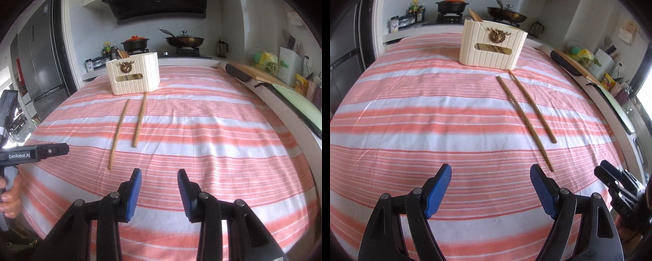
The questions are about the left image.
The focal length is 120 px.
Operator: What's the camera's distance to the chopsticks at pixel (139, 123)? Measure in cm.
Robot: 25.0cm
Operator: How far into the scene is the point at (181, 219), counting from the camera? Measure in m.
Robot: 0.114m
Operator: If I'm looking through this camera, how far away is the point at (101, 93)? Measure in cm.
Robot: 42.8cm
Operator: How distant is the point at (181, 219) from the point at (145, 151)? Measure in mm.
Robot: 118mm
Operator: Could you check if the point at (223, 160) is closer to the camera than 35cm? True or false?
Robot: true
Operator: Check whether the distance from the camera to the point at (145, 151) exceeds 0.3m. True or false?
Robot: false
